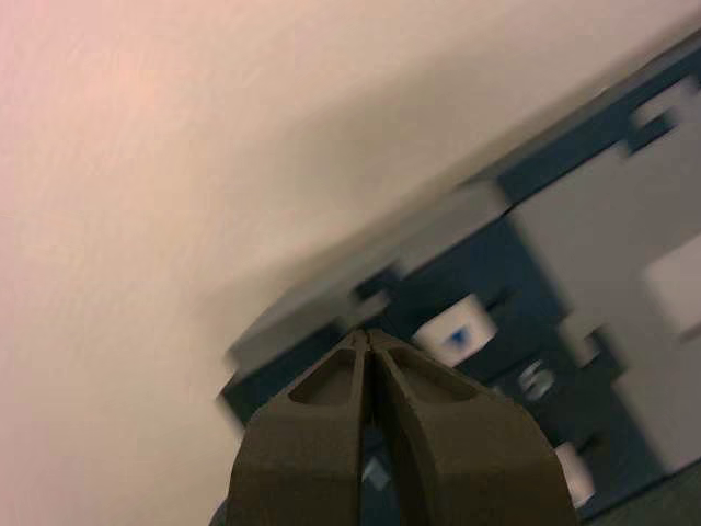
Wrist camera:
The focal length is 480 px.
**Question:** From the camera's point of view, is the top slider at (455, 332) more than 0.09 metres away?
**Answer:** Yep

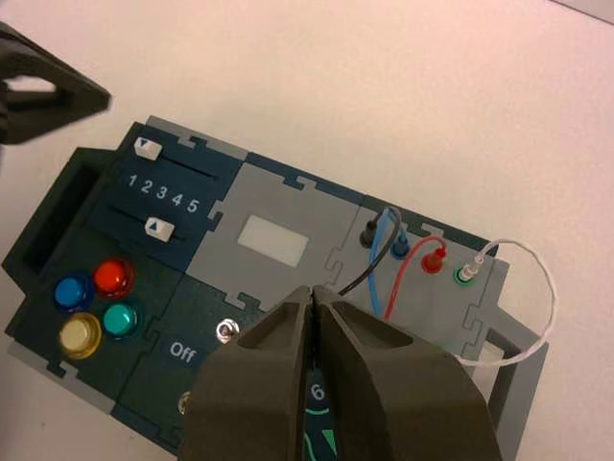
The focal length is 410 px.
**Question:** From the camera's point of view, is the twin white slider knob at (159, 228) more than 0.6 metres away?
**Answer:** Nope

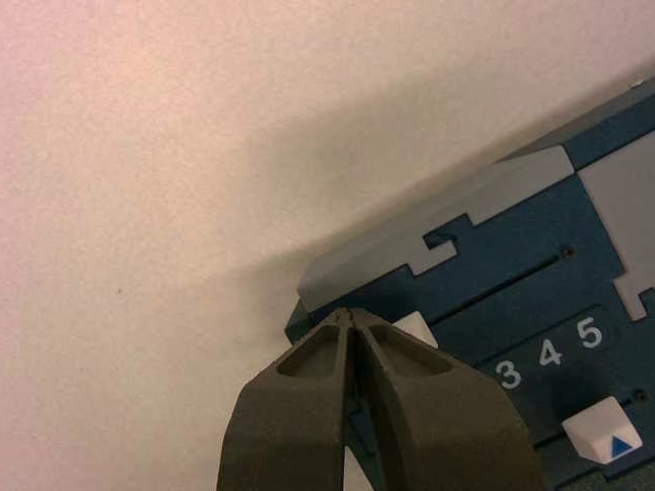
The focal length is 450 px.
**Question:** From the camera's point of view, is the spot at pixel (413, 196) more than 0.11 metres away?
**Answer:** Yep

